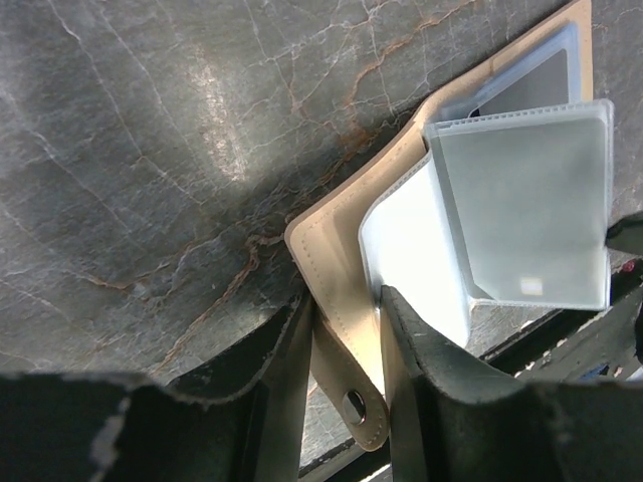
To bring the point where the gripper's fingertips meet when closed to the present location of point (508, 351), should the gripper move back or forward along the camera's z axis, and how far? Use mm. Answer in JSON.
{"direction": "forward", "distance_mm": 114}

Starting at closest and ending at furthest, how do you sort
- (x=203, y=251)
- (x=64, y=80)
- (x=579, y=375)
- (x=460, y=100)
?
(x=64, y=80), (x=203, y=251), (x=460, y=100), (x=579, y=375)

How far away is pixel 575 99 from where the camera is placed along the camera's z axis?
0.18m

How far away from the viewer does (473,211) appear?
15.5cm

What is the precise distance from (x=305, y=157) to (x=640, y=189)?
0.24 metres

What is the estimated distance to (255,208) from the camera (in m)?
0.13

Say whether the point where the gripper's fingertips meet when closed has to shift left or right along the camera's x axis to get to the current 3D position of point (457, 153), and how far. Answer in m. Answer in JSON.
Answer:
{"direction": "right", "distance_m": 0.037}

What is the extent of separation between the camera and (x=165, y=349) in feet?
0.44

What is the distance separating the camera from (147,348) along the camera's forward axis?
0.426 feet

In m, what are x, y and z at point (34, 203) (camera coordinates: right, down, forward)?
(-0.065, -0.009, 0.103)

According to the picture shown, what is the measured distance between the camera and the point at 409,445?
7.4 cm

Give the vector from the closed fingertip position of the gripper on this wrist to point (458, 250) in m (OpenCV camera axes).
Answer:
(0.046, -0.015, 0.021)

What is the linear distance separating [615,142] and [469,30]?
0.13 m

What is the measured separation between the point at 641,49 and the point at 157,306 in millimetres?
247

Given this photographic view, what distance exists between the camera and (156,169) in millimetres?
113

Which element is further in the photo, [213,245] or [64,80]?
[213,245]

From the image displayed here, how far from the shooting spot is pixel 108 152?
106mm

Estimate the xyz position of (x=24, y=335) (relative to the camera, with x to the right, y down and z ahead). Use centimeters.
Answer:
(-7.3, 2.3, 11.2)

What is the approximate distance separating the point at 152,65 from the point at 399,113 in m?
0.08

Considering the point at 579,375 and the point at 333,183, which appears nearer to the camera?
the point at 333,183

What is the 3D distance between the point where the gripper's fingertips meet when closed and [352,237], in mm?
24

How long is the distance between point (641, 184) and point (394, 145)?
21.3 centimetres

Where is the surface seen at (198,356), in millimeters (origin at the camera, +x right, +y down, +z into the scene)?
(-39, 37, 140)

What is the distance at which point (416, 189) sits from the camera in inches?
5.74

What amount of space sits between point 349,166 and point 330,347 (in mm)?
60

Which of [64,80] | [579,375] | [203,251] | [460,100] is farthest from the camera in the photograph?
[579,375]

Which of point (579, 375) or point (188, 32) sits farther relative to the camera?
point (579, 375)
